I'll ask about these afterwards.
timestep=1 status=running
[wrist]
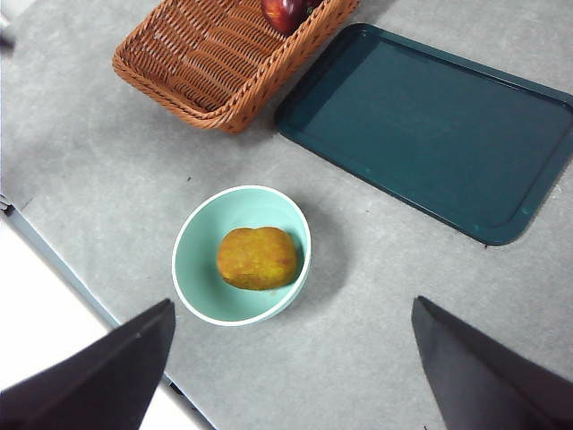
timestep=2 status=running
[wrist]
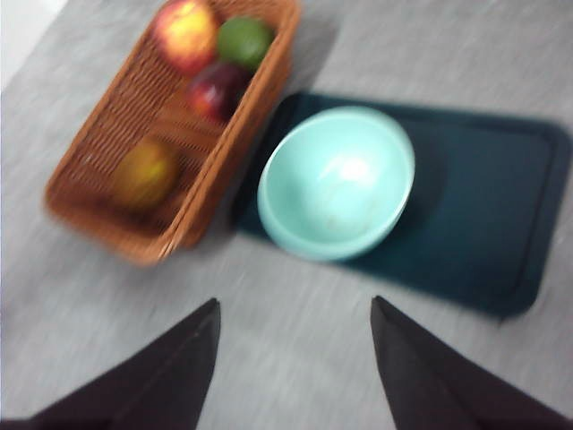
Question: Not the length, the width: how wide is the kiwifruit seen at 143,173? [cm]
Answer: 7.7 centimeters

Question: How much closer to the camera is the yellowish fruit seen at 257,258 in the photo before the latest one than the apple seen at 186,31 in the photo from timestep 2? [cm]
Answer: 10.2 centimeters

